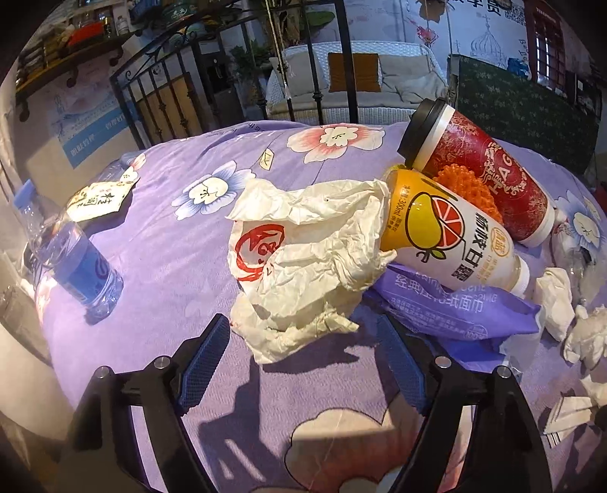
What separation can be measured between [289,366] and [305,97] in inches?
60.94

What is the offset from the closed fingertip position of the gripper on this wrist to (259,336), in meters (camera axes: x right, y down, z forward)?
(-0.026, 0.013, -0.003)

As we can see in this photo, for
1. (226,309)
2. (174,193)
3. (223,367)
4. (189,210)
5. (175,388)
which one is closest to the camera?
(175,388)

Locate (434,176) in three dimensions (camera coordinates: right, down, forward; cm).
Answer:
(11.7, -7.1, 18.0)

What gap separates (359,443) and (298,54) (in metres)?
1.87

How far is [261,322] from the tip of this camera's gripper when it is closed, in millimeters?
25

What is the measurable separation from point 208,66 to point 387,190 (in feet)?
5.11

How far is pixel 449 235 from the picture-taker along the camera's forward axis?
112 mm

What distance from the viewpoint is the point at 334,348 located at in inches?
5.66

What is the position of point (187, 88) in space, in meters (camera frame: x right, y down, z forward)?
(-0.513, -0.730, 0.735)

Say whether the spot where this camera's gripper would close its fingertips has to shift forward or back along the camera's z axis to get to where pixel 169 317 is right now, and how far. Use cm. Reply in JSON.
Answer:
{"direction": "forward", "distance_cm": 5.1}

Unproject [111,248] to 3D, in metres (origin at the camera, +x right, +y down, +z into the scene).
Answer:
(-0.323, -0.011, 0.292)

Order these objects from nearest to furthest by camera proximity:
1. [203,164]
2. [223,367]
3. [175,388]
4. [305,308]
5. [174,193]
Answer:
[175,388], [305,308], [223,367], [174,193], [203,164]

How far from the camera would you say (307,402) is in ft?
0.40

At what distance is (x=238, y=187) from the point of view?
325mm

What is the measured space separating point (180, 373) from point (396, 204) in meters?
0.13

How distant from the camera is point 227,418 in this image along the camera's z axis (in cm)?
11.6

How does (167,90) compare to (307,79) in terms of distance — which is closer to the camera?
(167,90)

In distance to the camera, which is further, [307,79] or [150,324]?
[307,79]

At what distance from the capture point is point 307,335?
111 mm

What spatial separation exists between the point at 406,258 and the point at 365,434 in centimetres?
10.5

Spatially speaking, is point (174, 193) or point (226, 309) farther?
point (174, 193)

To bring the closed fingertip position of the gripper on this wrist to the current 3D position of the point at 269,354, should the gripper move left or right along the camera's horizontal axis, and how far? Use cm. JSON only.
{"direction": "left", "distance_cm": 2.0}

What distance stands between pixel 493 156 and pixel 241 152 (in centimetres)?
39.2

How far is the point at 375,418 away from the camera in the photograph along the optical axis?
0.348 feet

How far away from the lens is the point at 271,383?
5.22 inches

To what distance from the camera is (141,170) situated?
1.552ft
